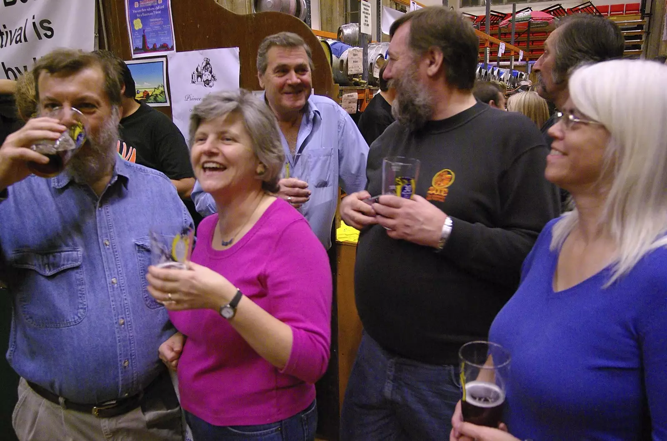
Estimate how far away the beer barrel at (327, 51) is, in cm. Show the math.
Edge pixels: (321, 39), (332, 67)
True size ≈ 19.0 cm
Apparent size = √((332 − 321)² + (67 − 39)²) = 30 px
Focal length ≈ 470 px
Distance from the camera = focal length × true size / apparent size = 470 × 19.0 / 30 = 297.7 cm
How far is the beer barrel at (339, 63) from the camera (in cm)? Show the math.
Edge pixels: (340, 41), (340, 85)
True size ≈ 35.5 cm
Apparent size = 85 − 41 = 44 px
Distance from the camera = focal length × true size / apparent size = 470 × 35.5 / 44 = 379.2 cm
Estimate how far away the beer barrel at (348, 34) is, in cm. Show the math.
Edge pixels: (350, 23), (350, 45)
True size ≈ 21.8 cm
Apparent size = 45 − 23 = 22 px
Distance from the camera = focal length × true size / apparent size = 470 × 21.8 / 22 = 465.7 cm
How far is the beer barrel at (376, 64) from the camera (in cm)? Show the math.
Edge pixels: (378, 42), (376, 85)
True size ≈ 37.8 cm
Apparent size = √((378 − 376)² + (85 − 42)²) = 43 px
Distance from the camera = focal length × true size / apparent size = 470 × 37.8 / 43 = 413.2 cm
